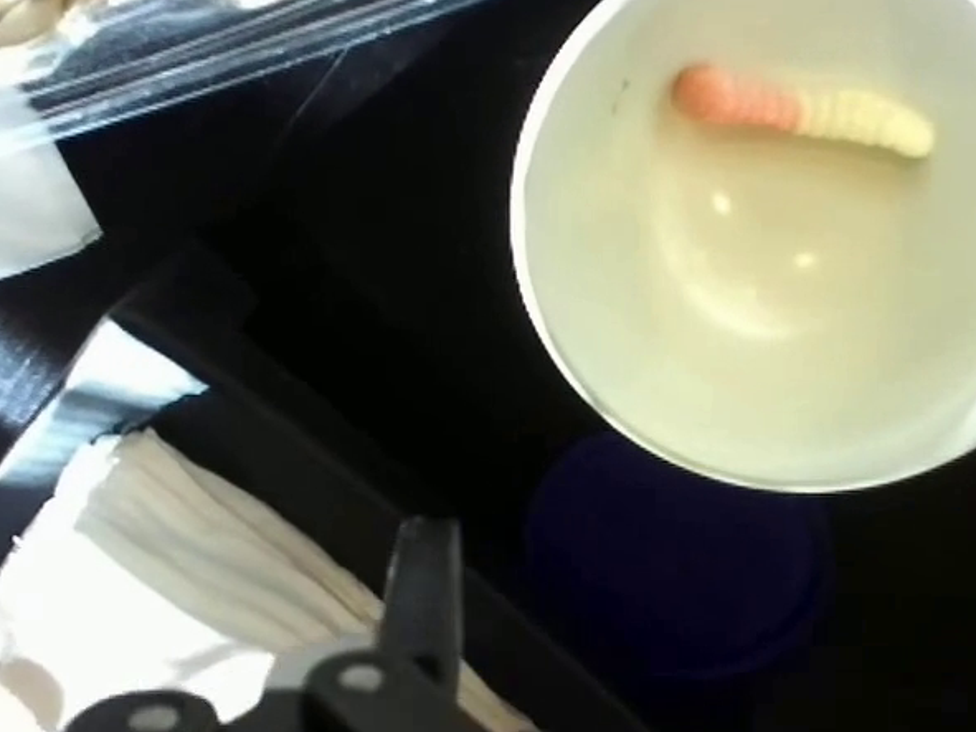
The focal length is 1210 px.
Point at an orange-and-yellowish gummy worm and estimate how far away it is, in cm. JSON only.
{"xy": [803, 113], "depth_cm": 25.8}
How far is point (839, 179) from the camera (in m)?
0.268
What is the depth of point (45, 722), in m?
0.300
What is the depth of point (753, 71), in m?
0.255
